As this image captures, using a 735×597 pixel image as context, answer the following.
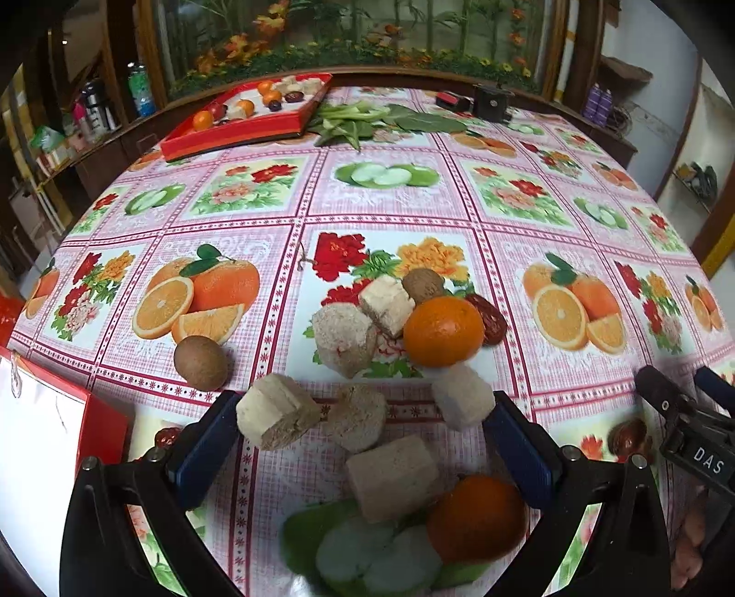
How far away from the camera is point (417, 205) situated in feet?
0.629

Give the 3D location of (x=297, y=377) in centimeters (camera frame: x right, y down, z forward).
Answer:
(-2.9, 2.9, 12.0)

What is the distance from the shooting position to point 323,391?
0.117m

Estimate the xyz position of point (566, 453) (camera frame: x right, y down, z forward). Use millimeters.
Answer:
(60, 43, 60)

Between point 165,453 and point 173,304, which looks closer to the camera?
point 165,453

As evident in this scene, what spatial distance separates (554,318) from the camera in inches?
5.42

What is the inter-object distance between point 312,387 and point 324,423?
0.017 m

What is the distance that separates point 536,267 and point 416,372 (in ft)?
0.371

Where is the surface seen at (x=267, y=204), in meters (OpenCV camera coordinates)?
(-0.073, -0.080, 0.194)

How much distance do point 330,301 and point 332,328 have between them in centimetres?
3.3

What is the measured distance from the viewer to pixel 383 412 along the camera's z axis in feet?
0.323

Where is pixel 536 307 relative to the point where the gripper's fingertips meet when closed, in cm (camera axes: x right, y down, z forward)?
(10.0, -3.7, 1.2)

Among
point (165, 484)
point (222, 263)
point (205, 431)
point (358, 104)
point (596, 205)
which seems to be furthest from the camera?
point (358, 104)

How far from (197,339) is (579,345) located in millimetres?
197

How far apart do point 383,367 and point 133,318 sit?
0.516ft

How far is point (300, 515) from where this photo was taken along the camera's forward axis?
0.086m

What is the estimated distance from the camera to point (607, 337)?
0.426 feet

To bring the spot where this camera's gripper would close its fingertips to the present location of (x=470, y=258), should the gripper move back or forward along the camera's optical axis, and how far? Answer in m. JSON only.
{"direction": "forward", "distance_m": 0.032}

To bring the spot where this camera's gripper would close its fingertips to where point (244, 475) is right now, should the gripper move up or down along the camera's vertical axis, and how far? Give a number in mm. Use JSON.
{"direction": "down", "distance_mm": 32}

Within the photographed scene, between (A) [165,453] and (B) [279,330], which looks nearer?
(A) [165,453]

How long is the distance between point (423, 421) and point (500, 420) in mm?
32

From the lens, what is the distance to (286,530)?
0.268 feet

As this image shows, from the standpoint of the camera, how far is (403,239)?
0.559 ft

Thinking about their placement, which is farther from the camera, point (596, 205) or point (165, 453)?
point (596, 205)

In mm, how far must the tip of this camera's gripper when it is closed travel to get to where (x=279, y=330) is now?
48

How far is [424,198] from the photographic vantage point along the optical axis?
0.647 feet

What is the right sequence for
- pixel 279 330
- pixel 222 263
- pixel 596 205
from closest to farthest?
1. pixel 279 330
2. pixel 222 263
3. pixel 596 205
